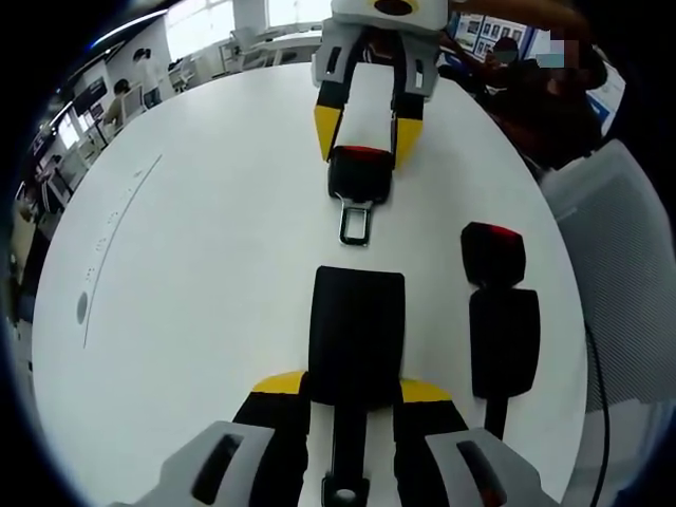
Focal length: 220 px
| distance from camera to the spot at [293, 274] (centimeters) | 16 |
| the spot at [511, 208] distance from viewpoint (centimeters) | 20 |
| distance from the spot at [428, 155] to the spot at [480, 172] (centimeters) | 7 |
| the spot at [480, 172]/the spot at [417, 235] closer to camera | spot at [417, 235] |
| nearer item, the spot at [313, 431] vs the spot at [368, 252] | spot at [313, 431] |
| the spot at [428, 155] depth from viewpoint (centimeters) | 22 |
